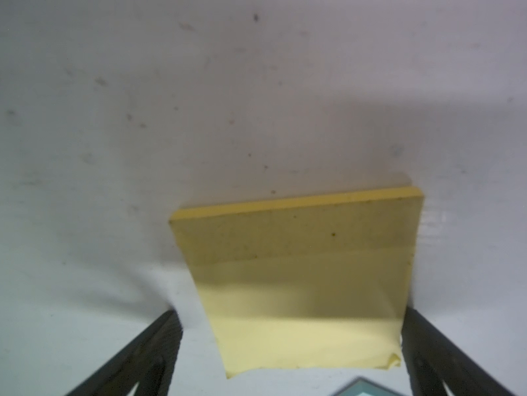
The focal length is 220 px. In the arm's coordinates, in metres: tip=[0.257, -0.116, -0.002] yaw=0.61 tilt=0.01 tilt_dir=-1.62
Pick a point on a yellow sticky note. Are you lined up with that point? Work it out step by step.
Yellow sticky note: pixel (299, 267)
Spot straight below the gripper: (295, 321)
Offset right in the picture ~ 0.002 m
Offset up in the picture ~ 0.038 m
Picture right, in the arm's axes = (cos(yaw), sin(yaw)) = (cos(0.61), sin(0.61)) = (0.820, 0.573)
Picture up, in the arm's axes = (-sin(yaw), cos(yaw)) = (-0.573, 0.820)
Move = offset right * picture right + offset up * picture up = 0.002 * (0.820, 0.573) + 0.038 * (-0.573, 0.820) = (-0.020, 0.032) m
Goal = tip + move = (0.257, -0.116) + (-0.020, 0.032) = (0.237, -0.084) m
Length of the move = sqrt((-0.020)**2 + 0.032**2) = 0.038 m
Lined up (within 0.02 m)? 0.038 >= 0.02, so no
